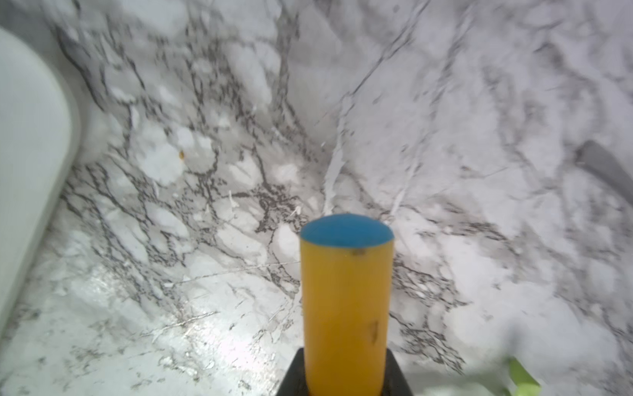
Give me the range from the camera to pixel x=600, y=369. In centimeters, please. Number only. 20.6
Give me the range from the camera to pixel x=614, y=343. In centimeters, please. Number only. 20.5
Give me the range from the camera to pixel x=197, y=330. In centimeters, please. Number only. 16.2
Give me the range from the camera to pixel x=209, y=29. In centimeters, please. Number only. 14.6
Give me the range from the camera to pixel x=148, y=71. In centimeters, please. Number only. 14.5
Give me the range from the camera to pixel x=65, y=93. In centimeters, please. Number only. 14.0
